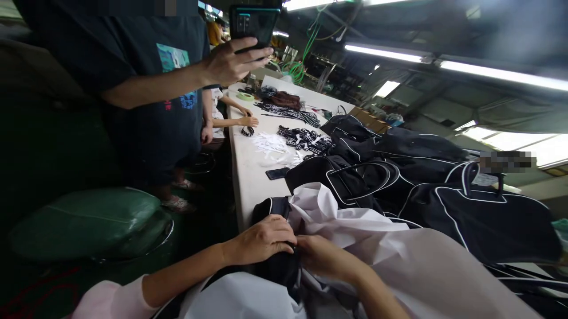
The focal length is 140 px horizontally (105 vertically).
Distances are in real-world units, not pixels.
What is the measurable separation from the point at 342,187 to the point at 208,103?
32.04 inches

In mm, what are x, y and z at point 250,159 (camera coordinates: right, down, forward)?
(-205, 8, 827)

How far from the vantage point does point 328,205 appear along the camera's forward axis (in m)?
0.349

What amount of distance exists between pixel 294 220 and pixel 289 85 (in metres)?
2.068

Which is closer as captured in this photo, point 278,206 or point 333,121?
point 278,206

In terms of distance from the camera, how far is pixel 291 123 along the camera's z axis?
1.380 metres

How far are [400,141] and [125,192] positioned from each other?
1357mm

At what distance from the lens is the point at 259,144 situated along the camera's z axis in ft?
3.156

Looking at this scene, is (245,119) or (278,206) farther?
(245,119)

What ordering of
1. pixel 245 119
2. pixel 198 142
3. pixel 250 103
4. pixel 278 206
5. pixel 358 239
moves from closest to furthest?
pixel 358 239 < pixel 278 206 < pixel 198 142 < pixel 245 119 < pixel 250 103

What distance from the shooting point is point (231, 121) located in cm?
86.9

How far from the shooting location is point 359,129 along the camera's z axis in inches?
51.63

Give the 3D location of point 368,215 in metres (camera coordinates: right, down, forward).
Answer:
(0.203, 0.185, 0.338)

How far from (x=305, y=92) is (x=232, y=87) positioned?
3.294ft

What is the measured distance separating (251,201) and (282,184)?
20.5 centimetres

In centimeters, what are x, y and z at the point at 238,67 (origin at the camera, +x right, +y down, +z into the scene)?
(-10.1, -26.0, 29.9)

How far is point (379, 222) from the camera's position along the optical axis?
0.996 ft

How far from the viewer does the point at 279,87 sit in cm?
174.4

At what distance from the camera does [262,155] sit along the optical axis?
0.887 m

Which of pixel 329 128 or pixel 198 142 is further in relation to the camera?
pixel 329 128

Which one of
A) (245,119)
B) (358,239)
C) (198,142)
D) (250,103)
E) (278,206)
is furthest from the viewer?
(250,103)

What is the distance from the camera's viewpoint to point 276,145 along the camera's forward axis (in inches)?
40.76

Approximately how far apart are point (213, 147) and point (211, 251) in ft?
3.552
